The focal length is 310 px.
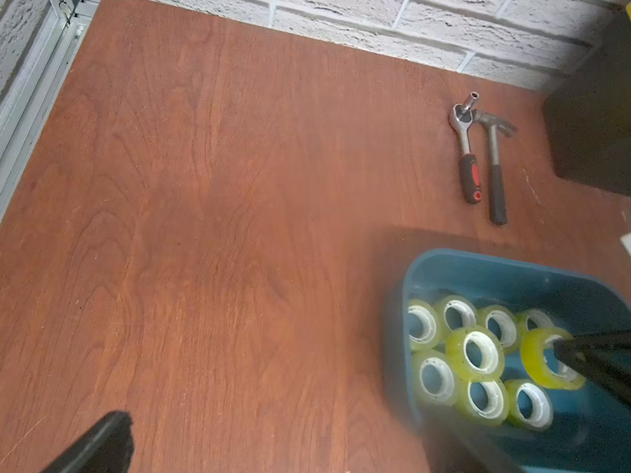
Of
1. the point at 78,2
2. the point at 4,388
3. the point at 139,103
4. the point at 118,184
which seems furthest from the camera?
the point at 78,2

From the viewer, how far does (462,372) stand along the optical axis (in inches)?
12.48

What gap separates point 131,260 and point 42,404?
0.131 metres

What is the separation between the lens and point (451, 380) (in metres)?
0.320

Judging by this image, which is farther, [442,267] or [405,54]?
[405,54]

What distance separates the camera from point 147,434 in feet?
0.817

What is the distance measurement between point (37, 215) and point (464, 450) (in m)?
0.385

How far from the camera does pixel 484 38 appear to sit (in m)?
0.506

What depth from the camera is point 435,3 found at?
0.465 meters

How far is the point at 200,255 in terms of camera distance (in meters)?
0.315

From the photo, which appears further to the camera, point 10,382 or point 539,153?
point 539,153

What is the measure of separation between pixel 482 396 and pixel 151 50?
54.7cm

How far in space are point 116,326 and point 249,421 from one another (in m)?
0.146

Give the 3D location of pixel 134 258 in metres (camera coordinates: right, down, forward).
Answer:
(-0.183, 0.021, 0.297)

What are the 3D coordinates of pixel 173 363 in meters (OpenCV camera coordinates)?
(-0.131, 0.109, 0.273)

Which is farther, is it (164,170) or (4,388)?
(164,170)

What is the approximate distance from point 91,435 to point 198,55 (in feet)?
1.498

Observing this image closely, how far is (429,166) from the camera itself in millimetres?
438

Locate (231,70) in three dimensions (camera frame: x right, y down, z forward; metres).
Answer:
(-0.117, -0.213, 0.420)

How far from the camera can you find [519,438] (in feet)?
1.081

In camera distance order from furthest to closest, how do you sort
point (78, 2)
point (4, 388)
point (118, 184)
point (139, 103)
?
1. point (78, 2)
2. point (139, 103)
3. point (118, 184)
4. point (4, 388)

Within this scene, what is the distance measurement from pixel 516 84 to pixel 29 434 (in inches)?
30.27

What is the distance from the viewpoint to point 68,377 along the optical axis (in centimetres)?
24.7
